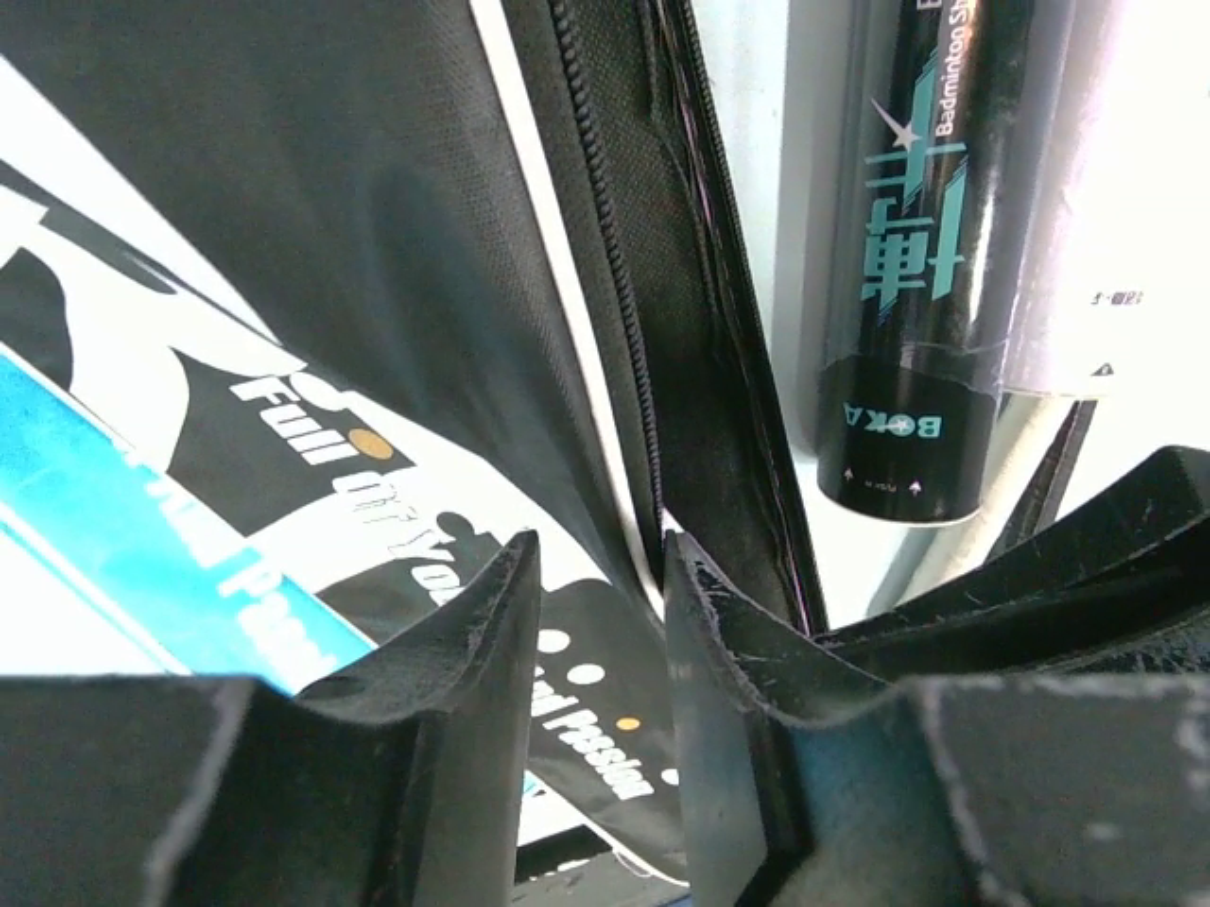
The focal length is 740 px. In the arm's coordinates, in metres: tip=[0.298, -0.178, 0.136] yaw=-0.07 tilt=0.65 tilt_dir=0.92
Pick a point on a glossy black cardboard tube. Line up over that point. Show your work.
Glossy black cardboard tube: pixel (917, 284)
Where the gripper would land: (506, 438)
Gap right in the picture ~ 0.147 m
Gap up in the picture ~ 0.037 m
Picture right, in the arm's axes = (cos(yaw), sin(yaw)) = (cos(-0.07), sin(-0.07)) = (0.998, -0.070)
Picture up, in the arm's axes = (-sin(yaw), cos(yaw)) = (0.070, 0.998)
Move = gap right * picture right + gap up * picture up = 0.147 * (0.998, -0.070) + 0.037 * (0.070, 0.998) = (0.149, 0.027) m
Goal = tip + move = (0.298, -0.178) + (0.149, 0.027) = (0.447, -0.151) m
Distance to move = sqrt(0.149**2 + 0.027**2) = 0.151 m
Lined up already (within 0.02 m)? 0.151 >= 0.02, so no
